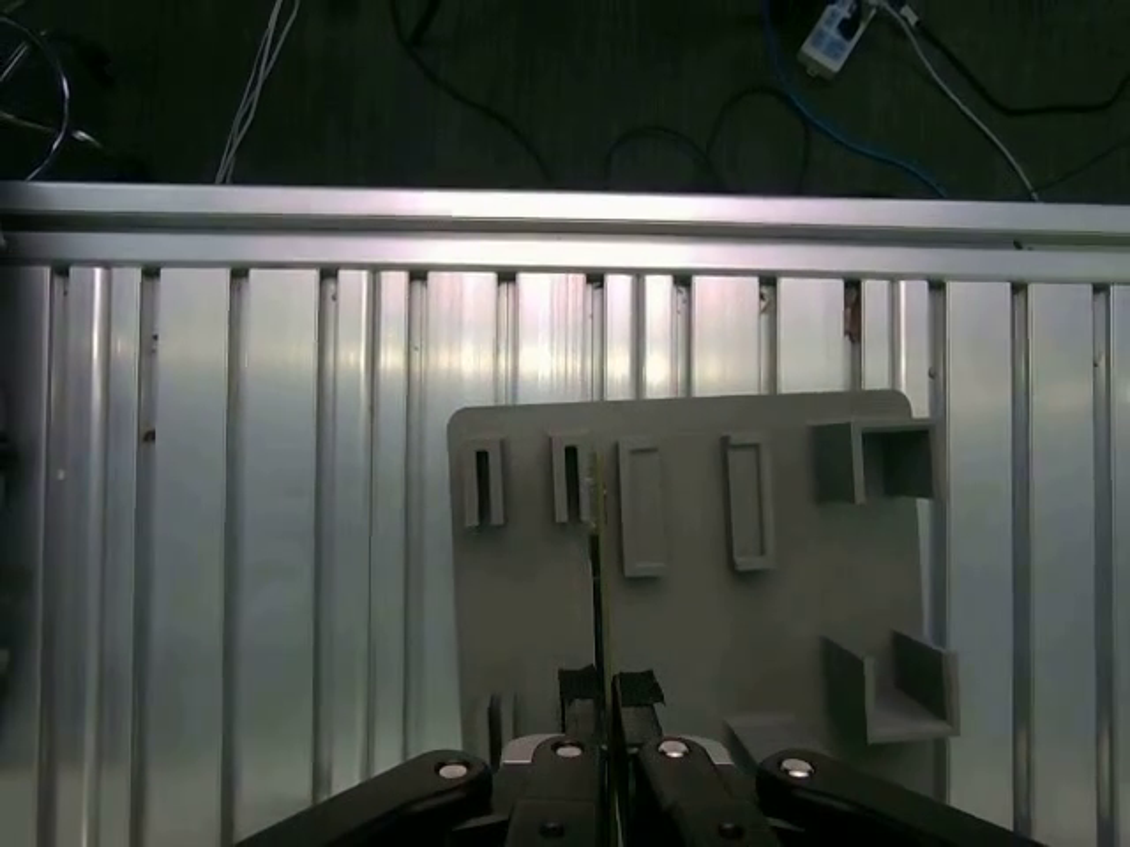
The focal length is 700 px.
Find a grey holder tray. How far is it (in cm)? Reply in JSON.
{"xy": [760, 547], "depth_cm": 30.0}
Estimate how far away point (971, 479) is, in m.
0.32
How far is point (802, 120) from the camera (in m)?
1.17
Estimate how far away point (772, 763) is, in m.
0.11
